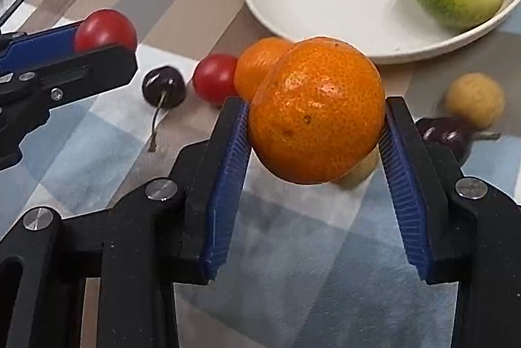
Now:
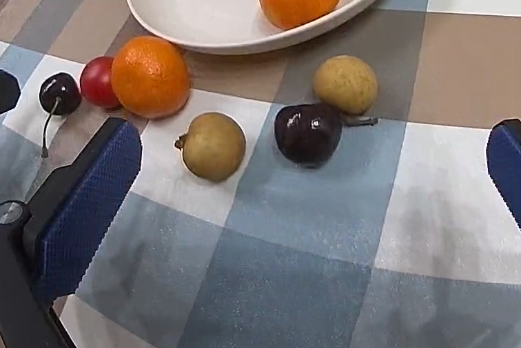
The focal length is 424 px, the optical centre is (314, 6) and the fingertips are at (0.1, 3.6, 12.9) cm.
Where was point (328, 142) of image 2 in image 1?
[462, 154]
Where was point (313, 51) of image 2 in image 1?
[437, 66]
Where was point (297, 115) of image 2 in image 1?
[432, 128]
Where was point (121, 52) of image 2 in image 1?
[248, 52]
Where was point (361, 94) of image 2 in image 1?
[492, 111]
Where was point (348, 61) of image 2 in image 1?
[482, 80]
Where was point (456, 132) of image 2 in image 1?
out of view
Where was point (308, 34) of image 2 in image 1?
[439, 51]
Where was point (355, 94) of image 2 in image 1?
[488, 111]
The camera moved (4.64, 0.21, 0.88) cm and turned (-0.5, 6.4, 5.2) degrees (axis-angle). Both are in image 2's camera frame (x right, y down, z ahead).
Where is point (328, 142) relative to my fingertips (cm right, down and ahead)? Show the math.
Same point in image 1: (462, 154)
Lens distortion: too large to triangulate
Depth by eye ≈ 16.9 cm
Right of the camera ≈ 0.6 cm
Down from the camera ≈ 5.6 cm
From the fingertips = (right, down, depth) − fingertips = (0.6, 5.6, 16.9) − (0.1, 3.6, 12.9) = (0.5, 2.0, 4.0) cm
Between the fingers? no
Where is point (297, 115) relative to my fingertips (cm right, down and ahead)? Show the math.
Same point in image 1: (432, 128)
Lens distortion: too large to triangulate
Depth by eye ≈ 17.4 cm
Right of the camera = (x − centre x) × depth / focal length = (297 − 314) × 17.4 / 424 = -0.7 cm
Down from the camera = (y − centre y) × depth / focal length = (115 − 6) × 17.4 / 424 = 4.5 cm
From the fingertips = (right, down, depth) − fingertips = (-0.7, 4.5, 17.4) − (0.1, 3.6, 12.9) = (-0.8, 0.9, 4.5) cm
Between the fingers? no
